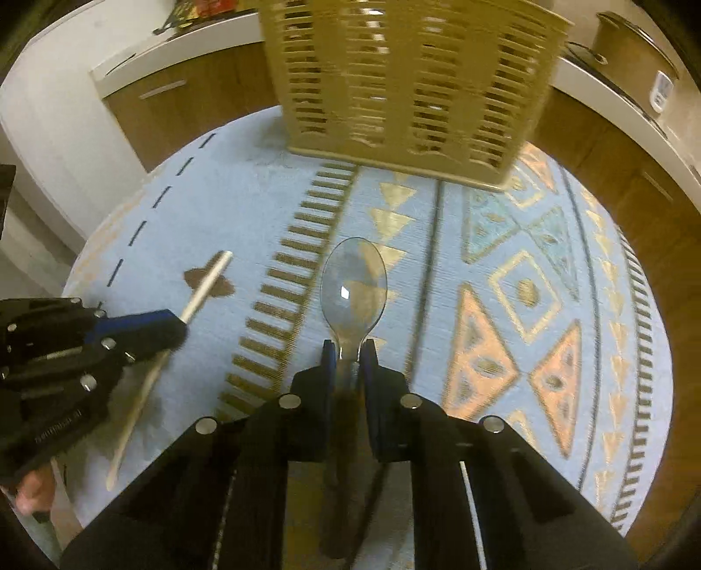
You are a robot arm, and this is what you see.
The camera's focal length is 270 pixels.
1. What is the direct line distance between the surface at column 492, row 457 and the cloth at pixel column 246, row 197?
20.4 centimeters or so.
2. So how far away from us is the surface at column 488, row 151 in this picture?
14.9 centimeters or so.
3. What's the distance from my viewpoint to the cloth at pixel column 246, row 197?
That's 18.1 centimeters.
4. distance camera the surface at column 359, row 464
10.6 centimeters, roughly.
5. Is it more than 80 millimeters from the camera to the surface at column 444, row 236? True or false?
True
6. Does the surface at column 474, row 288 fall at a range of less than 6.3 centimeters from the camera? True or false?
False
